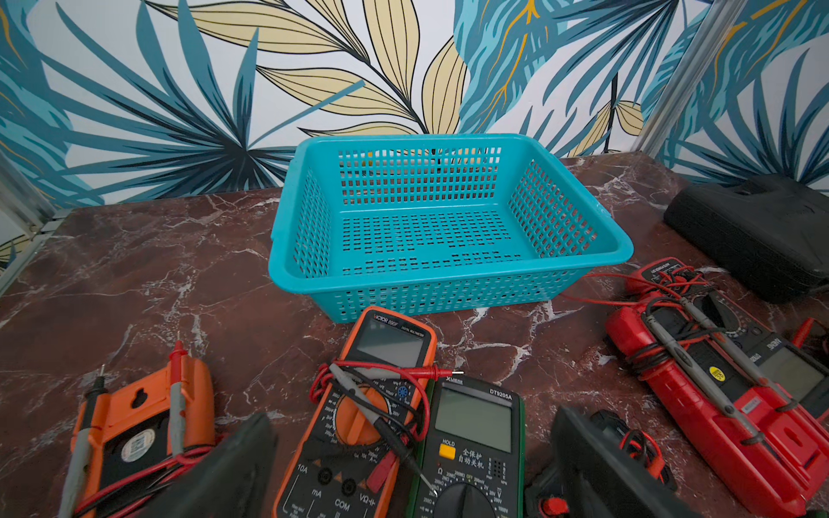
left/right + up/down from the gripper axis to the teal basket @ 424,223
Right 1.8cm; down 7.4cm
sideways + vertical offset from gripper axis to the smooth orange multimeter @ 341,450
Left 5.3cm; down 12.7cm
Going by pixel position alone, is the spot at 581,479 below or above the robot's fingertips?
Below
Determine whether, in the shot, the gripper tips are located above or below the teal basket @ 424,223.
Below
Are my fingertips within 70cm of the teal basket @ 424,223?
Yes
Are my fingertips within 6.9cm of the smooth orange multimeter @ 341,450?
No
